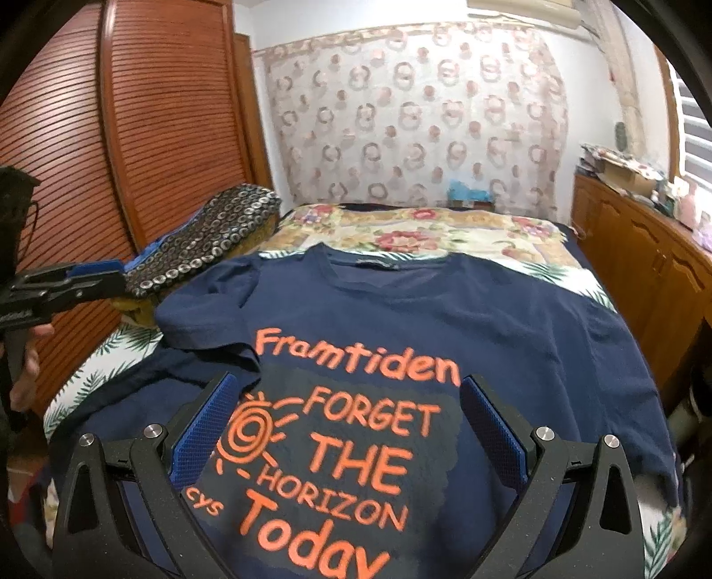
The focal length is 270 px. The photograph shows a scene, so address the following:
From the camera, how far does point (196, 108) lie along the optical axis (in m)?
0.817

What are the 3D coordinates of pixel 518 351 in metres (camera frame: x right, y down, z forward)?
(0.141, 0.046, 0.195)

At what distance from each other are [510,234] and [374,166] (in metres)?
1.235

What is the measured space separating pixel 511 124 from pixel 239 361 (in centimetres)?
209.0

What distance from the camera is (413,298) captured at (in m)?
0.287

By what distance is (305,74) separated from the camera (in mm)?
1602

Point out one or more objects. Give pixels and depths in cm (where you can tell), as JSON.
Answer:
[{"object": "navy T-shirt", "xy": [445, 312], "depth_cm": 25.8}, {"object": "wooden slatted wardrobe", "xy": [134, 134]}, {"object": "floral bedspread", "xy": [423, 232], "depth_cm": 114.7}]

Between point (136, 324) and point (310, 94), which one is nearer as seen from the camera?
point (136, 324)

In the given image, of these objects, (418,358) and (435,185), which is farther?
(435,185)

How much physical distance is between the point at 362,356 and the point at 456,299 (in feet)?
0.395

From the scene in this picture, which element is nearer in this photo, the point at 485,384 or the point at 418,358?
the point at 485,384

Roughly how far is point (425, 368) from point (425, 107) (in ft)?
6.504

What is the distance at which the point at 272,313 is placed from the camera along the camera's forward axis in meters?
0.297

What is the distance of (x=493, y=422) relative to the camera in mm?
75

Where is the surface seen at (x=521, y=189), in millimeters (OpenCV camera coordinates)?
(1244, -766, 1594)

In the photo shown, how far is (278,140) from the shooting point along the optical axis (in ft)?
6.543

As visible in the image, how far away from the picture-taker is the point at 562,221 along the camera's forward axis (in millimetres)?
1598

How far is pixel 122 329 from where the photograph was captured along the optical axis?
319mm
